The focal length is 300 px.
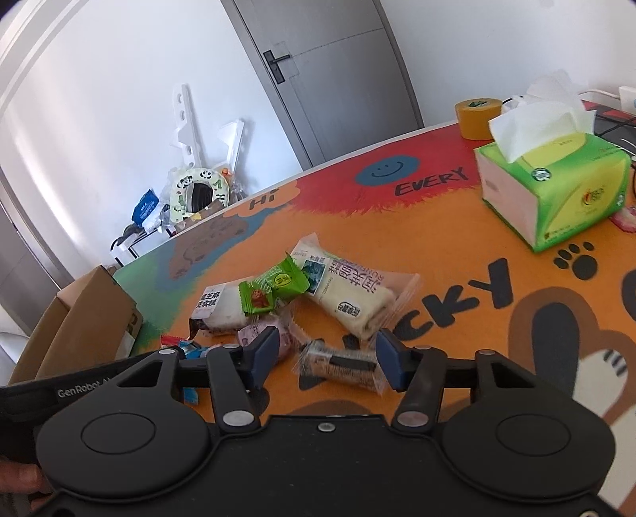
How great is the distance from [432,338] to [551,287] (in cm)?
9.7

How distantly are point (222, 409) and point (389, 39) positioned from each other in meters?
1.99

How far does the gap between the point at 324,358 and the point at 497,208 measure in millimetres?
197

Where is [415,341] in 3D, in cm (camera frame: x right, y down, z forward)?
(5.9, 5.2, 18.6)

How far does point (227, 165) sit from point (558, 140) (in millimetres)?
1808

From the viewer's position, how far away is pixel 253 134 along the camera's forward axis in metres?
1.72

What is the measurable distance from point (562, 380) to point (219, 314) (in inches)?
10.36

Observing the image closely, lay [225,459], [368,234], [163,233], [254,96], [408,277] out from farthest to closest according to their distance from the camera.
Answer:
[163,233] > [254,96] > [368,234] > [408,277] > [225,459]

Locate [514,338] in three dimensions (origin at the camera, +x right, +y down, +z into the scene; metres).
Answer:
(0.118, 0.047, 0.155)

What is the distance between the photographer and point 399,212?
1.012 feet

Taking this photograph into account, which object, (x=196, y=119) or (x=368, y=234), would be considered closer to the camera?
(x=368, y=234)

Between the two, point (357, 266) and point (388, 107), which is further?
point (388, 107)

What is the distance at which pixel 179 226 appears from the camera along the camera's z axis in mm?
1670

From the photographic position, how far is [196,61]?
4.527 feet

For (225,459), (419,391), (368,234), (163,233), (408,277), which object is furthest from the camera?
(163,233)

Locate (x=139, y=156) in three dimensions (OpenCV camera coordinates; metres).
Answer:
(-1.306, -0.741, 1.672)

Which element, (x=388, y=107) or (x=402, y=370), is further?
(x=388, y=107)

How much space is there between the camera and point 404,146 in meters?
0.45

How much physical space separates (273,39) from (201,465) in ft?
6.31

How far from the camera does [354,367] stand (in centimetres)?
16.7

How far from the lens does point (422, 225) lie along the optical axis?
276 millimetres

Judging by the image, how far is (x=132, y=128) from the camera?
1548 millimetres

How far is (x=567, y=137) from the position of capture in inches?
6.62
